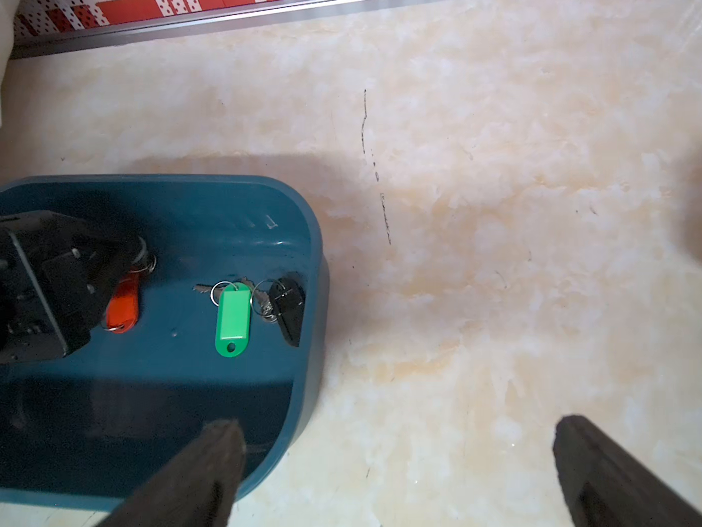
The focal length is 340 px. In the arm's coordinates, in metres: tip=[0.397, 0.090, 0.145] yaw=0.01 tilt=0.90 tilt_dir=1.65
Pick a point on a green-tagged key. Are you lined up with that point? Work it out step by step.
Green-tagged key: pixel (236, 294)
Spot straight below the gripper: (413, 431)
Offset right in the image ~ -0.128 m
Offset up in the image ~ 0.082 m
Image right, in the arm's axes = (cos(yaw), sin(yaw)) = (cos(0.01), sin(0.01)) = (1.000, 0.010)
Image up, in the arm's axes = (-sin(yaw), cos(yaw)) = (-0.010, 1.000)
Move = offset right * image right + offset up * image up = -0.128 * (1.000, 0.010) + 0.082 * (-0.010, 1.000) = (-0.129, 0.081) m
New position = tip + move = (0.397, 0.090) + (-0.129, 0.081) = (0.268, 0.171) m
Length of the move = sqrt((-0.129)**2 + 0.081**2) = 0.152 m
Lined up (within 0.02 m)? 0.152 >= 0.02, so no
